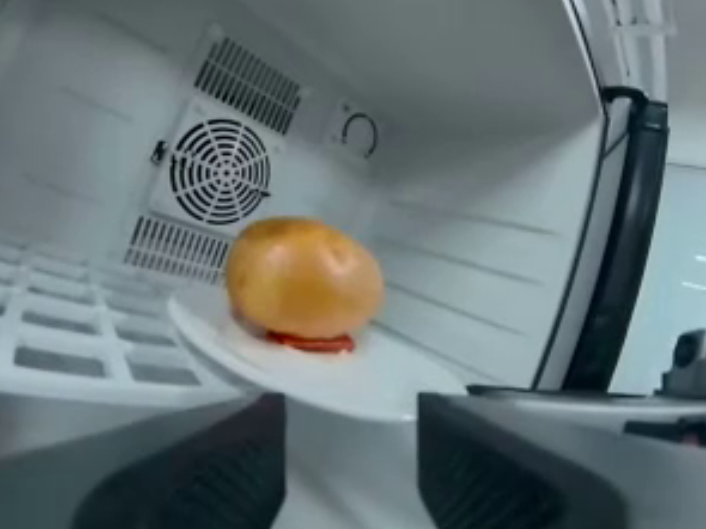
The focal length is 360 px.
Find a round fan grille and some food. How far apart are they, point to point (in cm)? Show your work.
Round fan grille: at (221, 166), depth ≈ 26.0 cm
Food: at (305, 281), depth ≈ 13.6 cm
Gap in the image plane ≈ 10.6 cm
Depth gap = 26.0 - 13.6 = 12.4 cm
Straight-line distance = sqrt(gap in the image plane^2 + depth gap^2) = sqrt(10.6^2 + 12.4^2) = 16.3 cm
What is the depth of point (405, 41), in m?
0.253
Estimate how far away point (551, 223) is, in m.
0.262
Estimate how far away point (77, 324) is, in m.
0.110
